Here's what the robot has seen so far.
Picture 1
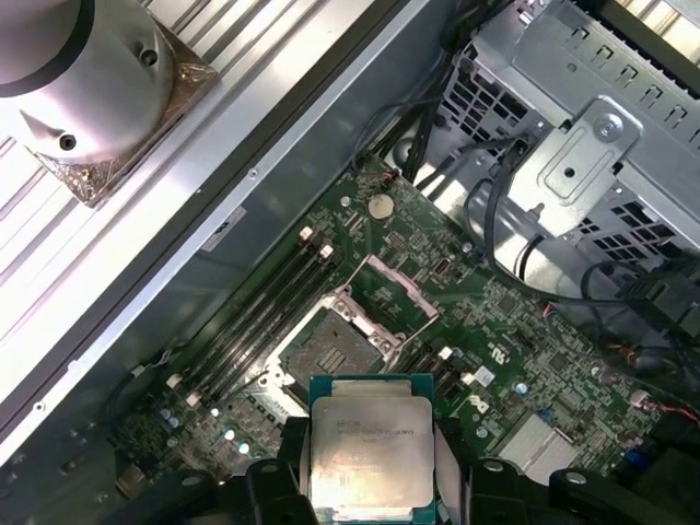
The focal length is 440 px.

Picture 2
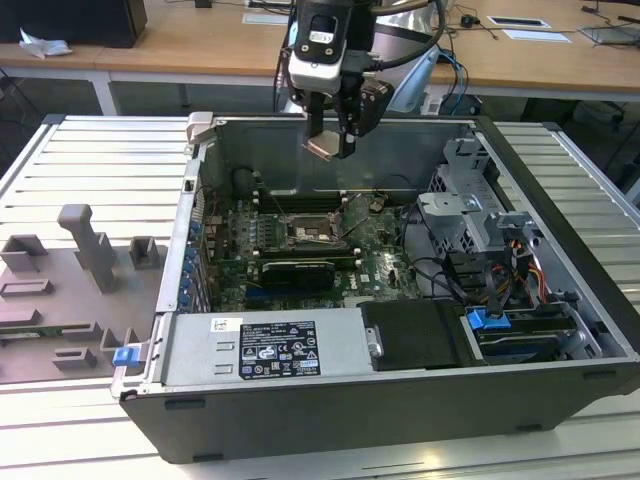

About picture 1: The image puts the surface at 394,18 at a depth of 196 mm.
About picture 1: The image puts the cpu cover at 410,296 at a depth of 334 mm.
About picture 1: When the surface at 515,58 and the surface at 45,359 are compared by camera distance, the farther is the surface at 515,58.
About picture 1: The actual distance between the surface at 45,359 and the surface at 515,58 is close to 298 mm.
